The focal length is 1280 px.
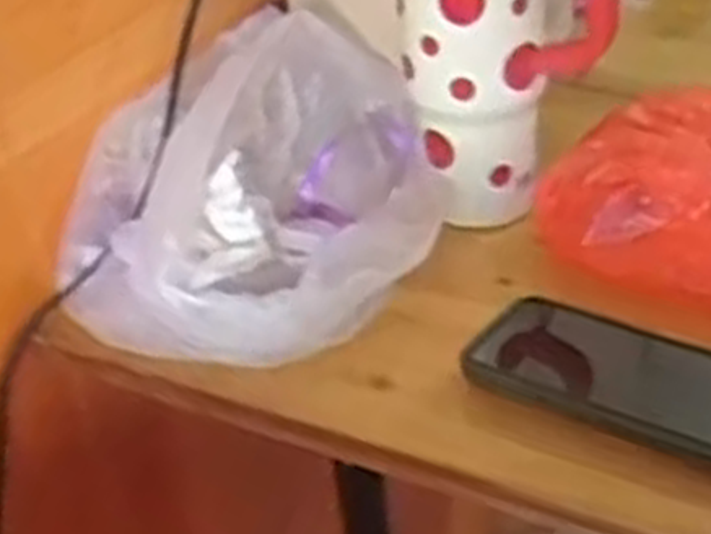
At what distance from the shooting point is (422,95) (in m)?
0.745

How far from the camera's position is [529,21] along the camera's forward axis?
0.707 m

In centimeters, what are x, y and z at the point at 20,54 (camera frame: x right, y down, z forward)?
(-18.9, -12.0, 72.8)

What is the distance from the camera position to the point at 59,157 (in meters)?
0.788

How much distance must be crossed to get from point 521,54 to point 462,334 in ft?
0.530

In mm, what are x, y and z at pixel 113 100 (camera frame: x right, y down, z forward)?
(-152, -105, 808)

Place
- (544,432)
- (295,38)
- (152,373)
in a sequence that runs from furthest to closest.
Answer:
(295,38), (152,373), (544,432)

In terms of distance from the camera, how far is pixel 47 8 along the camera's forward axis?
73.7 cm

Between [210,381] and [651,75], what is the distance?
474mm

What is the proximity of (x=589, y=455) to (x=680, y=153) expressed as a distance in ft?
0.671

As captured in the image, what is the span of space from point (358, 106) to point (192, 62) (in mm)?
109

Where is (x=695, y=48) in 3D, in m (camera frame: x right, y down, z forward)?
(0.256, -0.164, 0.954)

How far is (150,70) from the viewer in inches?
32.68

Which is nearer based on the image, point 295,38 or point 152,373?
point 152,373

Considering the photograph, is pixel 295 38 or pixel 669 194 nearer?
pixel 669 194

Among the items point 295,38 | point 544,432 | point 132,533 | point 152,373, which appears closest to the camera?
point 544,432

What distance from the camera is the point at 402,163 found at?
2.686 ft

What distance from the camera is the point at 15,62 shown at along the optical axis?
727 millimetres

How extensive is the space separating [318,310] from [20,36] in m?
0.240

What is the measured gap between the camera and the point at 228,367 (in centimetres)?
69.1

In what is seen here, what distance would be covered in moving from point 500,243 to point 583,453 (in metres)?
0.186

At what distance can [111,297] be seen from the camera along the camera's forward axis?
720mm
